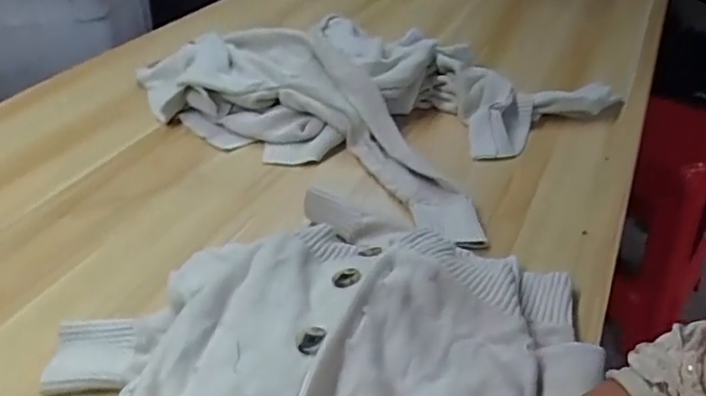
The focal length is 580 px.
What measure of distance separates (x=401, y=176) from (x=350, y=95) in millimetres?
171

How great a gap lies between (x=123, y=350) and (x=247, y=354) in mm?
158

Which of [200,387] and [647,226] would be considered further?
[647,226]

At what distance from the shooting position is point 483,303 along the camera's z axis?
1.782 feet

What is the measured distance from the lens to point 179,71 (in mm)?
1008

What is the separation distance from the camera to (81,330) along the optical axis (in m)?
0.557

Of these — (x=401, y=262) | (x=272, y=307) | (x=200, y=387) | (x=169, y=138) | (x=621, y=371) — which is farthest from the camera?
(x=169, y=138)

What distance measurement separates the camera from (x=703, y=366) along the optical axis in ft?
1.169

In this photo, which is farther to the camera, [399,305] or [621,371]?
[399,305]

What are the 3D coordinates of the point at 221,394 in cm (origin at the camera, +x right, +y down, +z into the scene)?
(-9.8, 14.7, 43.8)

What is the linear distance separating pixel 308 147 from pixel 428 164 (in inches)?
7.11

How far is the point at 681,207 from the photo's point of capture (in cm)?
128.2

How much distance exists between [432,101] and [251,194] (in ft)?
1.148

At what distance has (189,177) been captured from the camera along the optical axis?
80.1 cm

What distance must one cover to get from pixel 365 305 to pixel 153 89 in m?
0.742

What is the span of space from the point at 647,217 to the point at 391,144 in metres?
0.751

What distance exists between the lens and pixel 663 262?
54.03 inches

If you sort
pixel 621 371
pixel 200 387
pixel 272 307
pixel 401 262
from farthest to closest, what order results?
pixel 401 262 > pixel 272 307 > pixel 200 387 > pixel 621 371

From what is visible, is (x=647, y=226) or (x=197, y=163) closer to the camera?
(x=197, y=163)

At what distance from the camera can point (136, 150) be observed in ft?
2.663

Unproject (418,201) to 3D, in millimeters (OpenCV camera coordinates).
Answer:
(82, 5, 726)

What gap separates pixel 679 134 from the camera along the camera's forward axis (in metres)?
1.171

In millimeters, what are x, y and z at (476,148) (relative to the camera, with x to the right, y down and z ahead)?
(179, -71, 839)
